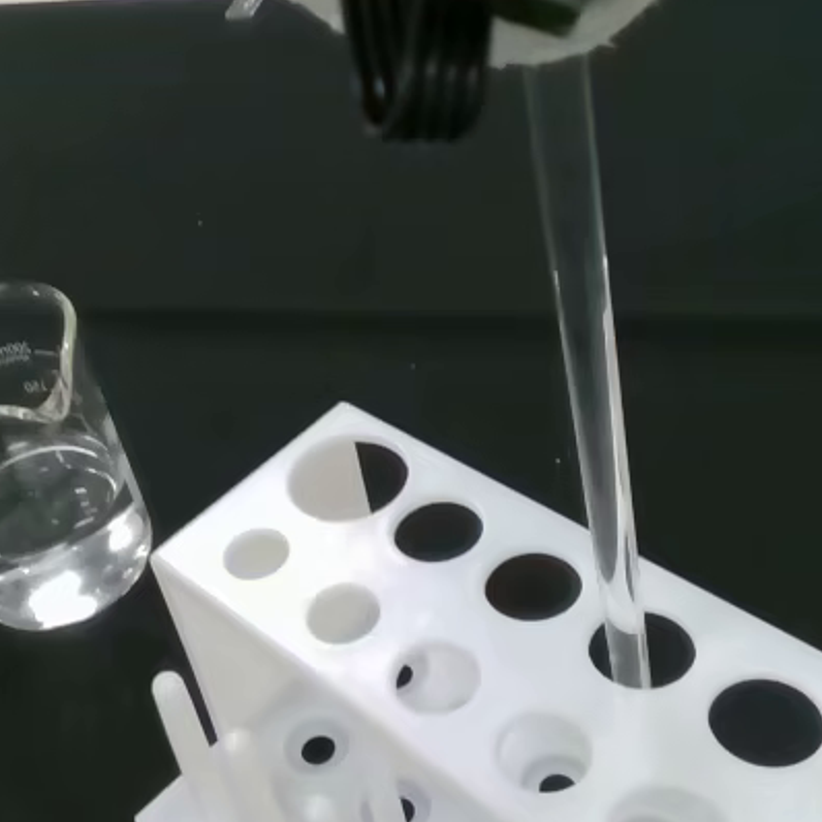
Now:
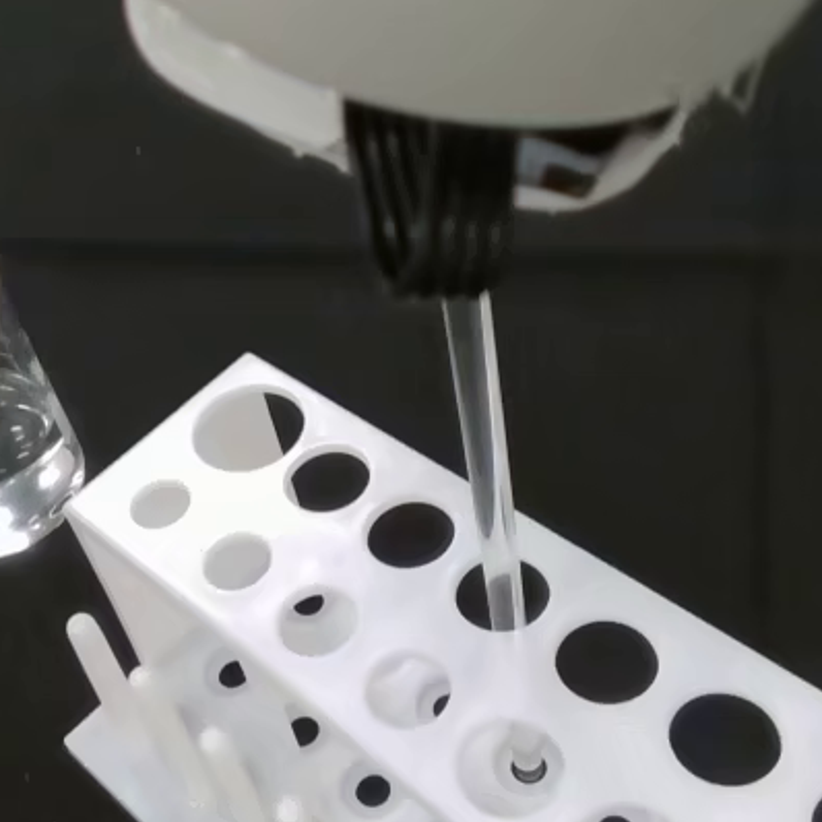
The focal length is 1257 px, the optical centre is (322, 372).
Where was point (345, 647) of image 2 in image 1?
[469, 705]
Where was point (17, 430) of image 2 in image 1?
[83, 494]
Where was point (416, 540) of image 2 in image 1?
[538, 593]
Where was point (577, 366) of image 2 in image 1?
[670, 435]
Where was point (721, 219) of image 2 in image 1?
[811, 290]
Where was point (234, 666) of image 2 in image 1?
[321, 740]
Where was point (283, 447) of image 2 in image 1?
[378, 501]
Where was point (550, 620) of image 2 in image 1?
[698, 677]
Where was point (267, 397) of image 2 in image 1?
[361, 448]
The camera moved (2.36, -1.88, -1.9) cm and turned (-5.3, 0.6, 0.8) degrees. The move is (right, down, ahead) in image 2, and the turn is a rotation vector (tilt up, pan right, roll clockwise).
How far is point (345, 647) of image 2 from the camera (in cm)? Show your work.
Same point in image 1: (469, 705)
Lens distortion: small
Corrected for the turn = (469, 705) rotated by (5.3, -0.6, -0.8) degrees = (457, 581)
Parallax in x = 457 − 345 = 112 px
Pixels from centre = 457 − 322 = 135 px
Depth = (focal length × move right − pixels from centre × move ahead) / parallax = (1257 × 2.36 − 135 × (-1.9)) / 112 = (2966.52 − (-256.5)) / 112 = 3223.02 / 112 = 28.8 cm
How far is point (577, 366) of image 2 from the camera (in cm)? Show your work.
Same point in image 1: (670, 435)
Lens distortion: small
Corrected for the turn = (670, 435) rotated by (5.3, -0.6, -0.8) degrees = (656, 314)
Parallax in x = 656 − 577 = 79 px
Pixels from centre = 656 − 322 = 334 px
Depth = (focal length × move right − pixels from centre × move ahead) / parallax = (1257 × 2.36 − 334 × (-1.9)) / 79 = (2966.52 − (-634.6)) / 79 = 3601.12 / 79 = 45.6 cm
